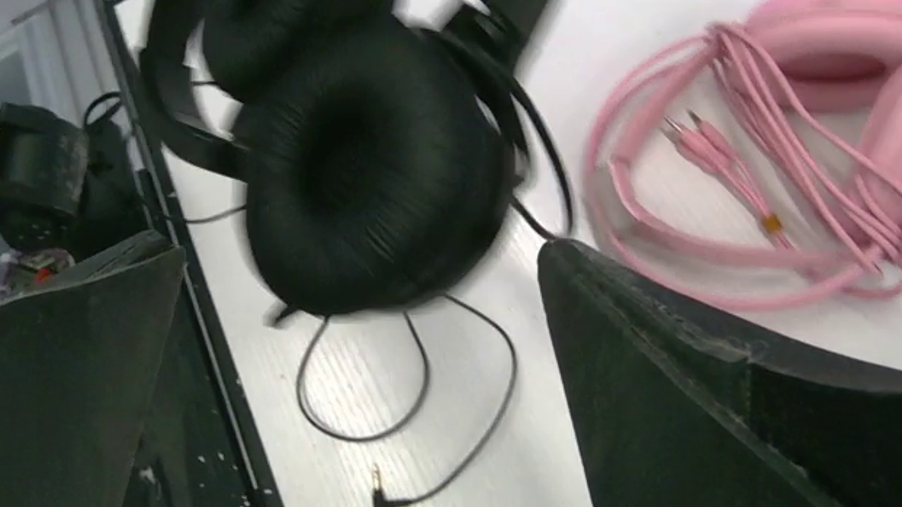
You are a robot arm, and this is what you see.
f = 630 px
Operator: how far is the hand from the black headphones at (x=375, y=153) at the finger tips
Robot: I'd put it at 2.4 cm.
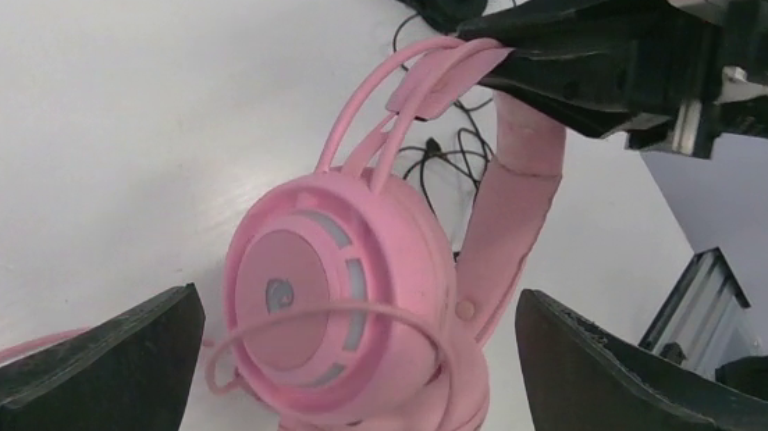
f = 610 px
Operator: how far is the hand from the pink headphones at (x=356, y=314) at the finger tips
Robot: I'd put it at 6.2 cm.
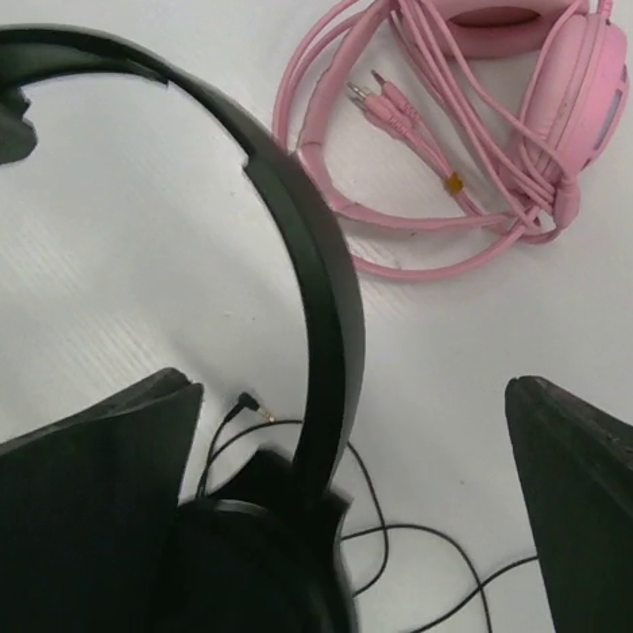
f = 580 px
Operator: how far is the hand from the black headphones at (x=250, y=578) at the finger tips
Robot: I'd put it at 5.3 cm.
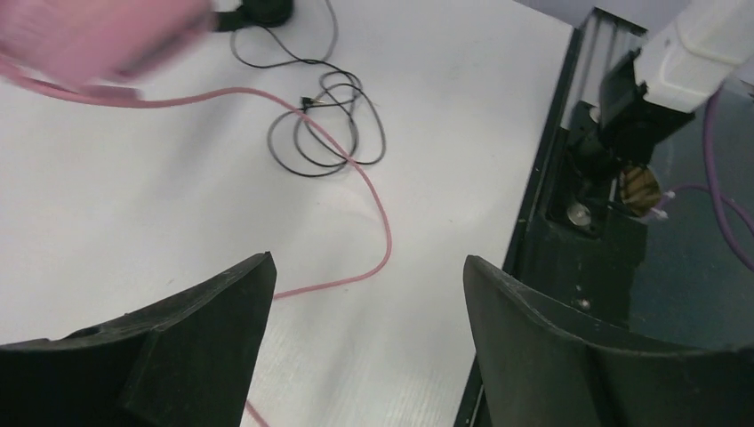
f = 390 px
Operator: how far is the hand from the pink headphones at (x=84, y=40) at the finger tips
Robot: I'd put it at 15.7 cm.
